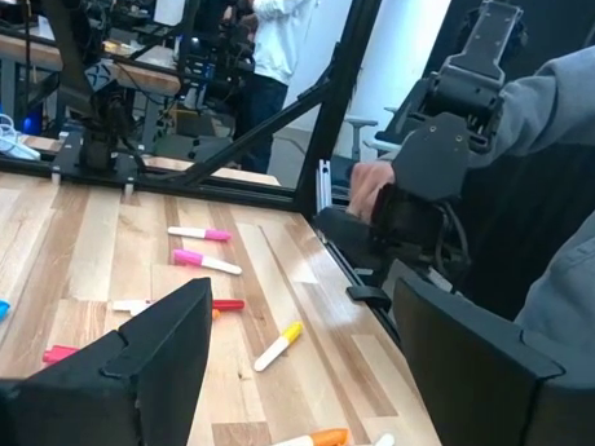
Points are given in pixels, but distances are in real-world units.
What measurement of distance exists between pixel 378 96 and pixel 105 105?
3.466 meters

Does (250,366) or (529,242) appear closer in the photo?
(250,366)

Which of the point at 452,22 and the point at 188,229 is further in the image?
the point at 452,22

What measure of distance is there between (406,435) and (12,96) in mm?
2005

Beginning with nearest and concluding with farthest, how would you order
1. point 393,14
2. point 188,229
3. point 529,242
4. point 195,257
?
point 195,257, point 188,229, point 529,242, point 393,14

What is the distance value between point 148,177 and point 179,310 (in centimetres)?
63.6

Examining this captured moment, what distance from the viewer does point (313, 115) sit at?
0.686m

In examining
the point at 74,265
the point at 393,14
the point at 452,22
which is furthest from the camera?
the point at 393,14

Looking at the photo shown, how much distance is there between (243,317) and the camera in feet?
1.488

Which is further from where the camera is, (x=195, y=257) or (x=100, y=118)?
(x=100, y=118)

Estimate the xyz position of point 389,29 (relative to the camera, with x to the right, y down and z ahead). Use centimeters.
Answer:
(78.9, -167.3, 366.7)

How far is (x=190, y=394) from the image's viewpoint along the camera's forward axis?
0.279 ft

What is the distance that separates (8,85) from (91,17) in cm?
154.1

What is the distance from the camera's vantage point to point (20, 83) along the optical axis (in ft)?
5.598

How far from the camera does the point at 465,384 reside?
78mm

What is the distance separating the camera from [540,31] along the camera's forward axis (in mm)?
2180

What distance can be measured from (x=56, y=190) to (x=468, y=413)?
64.3 centimetres

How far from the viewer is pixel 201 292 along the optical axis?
3.65 inches

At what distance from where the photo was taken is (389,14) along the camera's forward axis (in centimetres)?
367.1

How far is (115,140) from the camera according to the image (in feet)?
2.054

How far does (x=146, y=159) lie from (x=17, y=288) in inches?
17.35

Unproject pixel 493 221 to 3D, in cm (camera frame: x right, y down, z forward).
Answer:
(105.8, -0.6, 234.2)

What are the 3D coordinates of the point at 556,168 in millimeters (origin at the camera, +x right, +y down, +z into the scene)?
(1207, -253, 2031)
